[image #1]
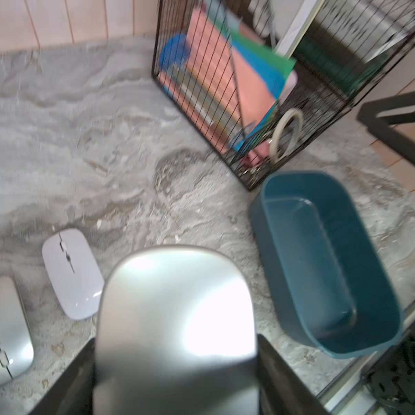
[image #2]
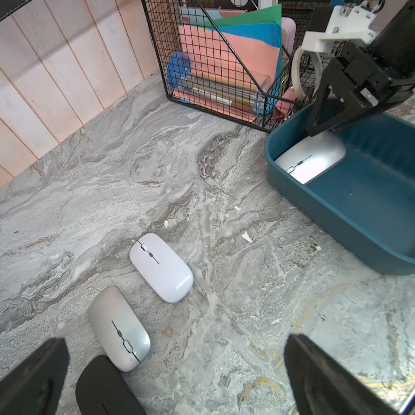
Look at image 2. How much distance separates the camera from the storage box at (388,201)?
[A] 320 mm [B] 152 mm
A
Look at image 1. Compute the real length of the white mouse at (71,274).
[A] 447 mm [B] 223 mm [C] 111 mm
C
